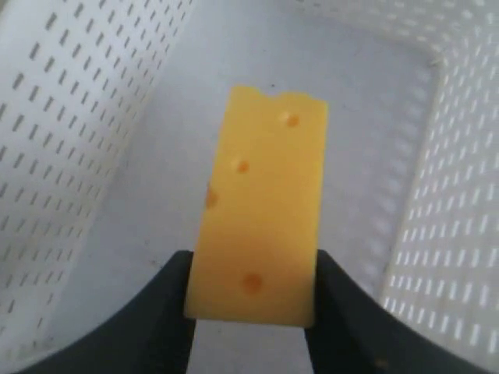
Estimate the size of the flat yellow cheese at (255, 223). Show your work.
Actual span ~ 6.6 cm
Endpoints: (248, 322), (266, 95)
Span in the image = sqrt((266 - 248)**2 + (322 - 95)**2) = 228 px
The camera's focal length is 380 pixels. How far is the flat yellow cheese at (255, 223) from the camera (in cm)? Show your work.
Depth = focal length * actual span / span in the image = 380 * 6.6 / 228 = 11.0 cm
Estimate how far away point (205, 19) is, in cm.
19.5
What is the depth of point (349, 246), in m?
0.166
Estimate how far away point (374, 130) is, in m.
0.179
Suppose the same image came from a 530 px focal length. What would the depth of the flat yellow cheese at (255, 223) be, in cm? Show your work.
Depth = focal length * actual span / span in the image = 530 * 6.6 / 228 = 15.3 cm
